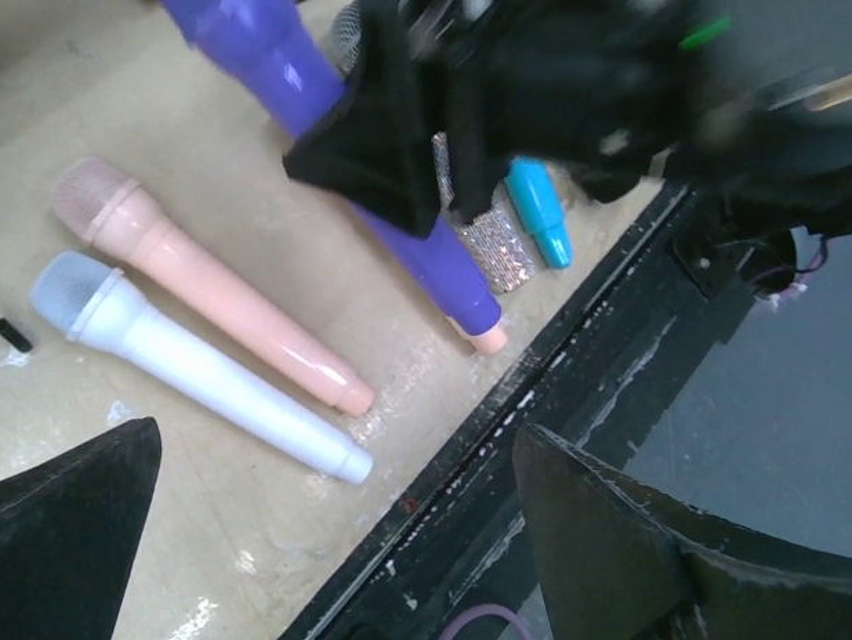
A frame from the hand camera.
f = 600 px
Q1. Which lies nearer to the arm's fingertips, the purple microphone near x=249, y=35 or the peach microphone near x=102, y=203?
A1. Of the purple microphone near x=249, y=35 and the peach microphone near x=102, y=203, the one closer to the gripper's fingertips is the purple microphone.

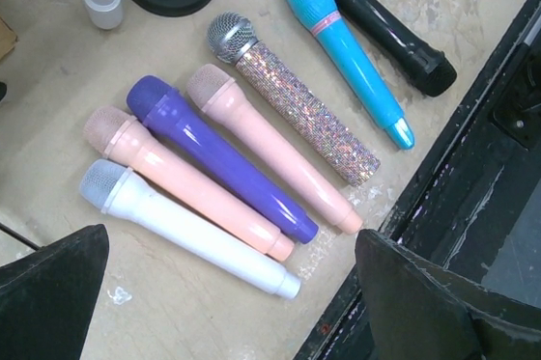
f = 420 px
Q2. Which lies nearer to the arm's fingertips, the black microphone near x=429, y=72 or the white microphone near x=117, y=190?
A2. Of the black microphone near x=429, y=72 and the white microphone near x=117, y=190, the one closer to the gripper's fingertips is the white microphone.

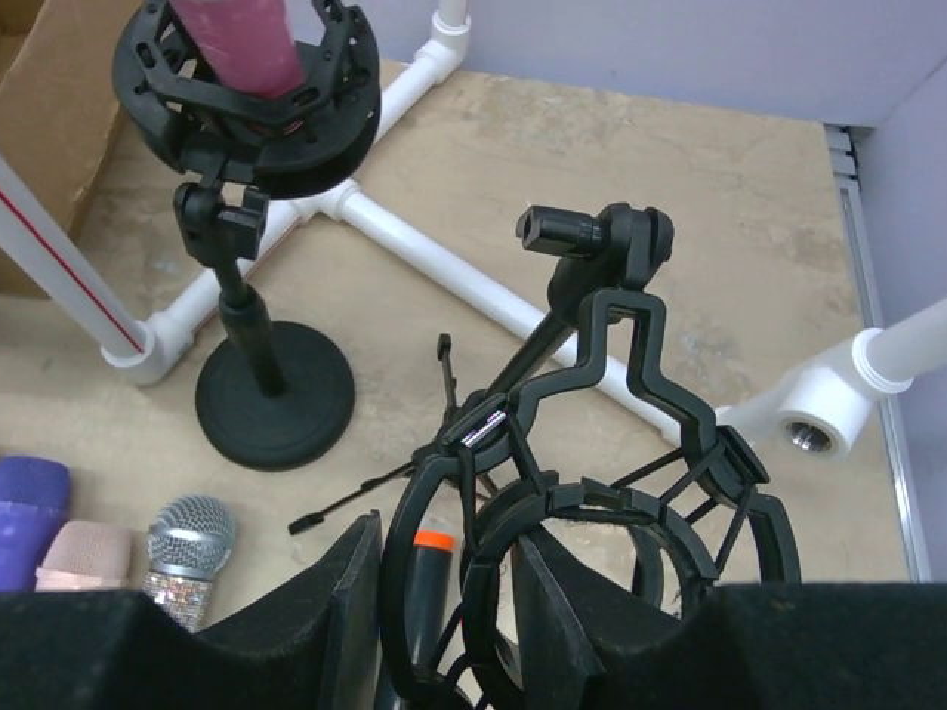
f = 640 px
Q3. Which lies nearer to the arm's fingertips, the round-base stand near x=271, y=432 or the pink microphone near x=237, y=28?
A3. Of the round-base stand near x=271, y=432 and the pink microphone near x=237, y=28, the one closer to the gripper's fingertips is the pink microphone.

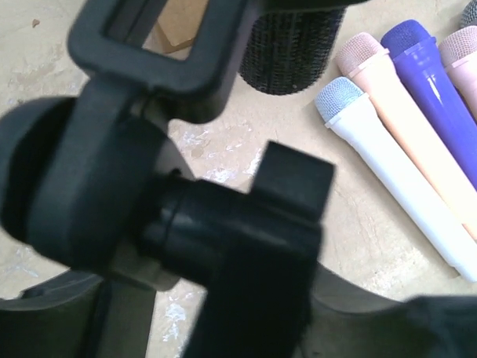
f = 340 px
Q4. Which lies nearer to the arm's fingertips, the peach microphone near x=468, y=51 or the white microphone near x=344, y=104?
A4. Of the peach microphone near x=468, y=51 and the white microphone near x=344, y=104, the one closer to the gripper's fingertips is the white microphone.

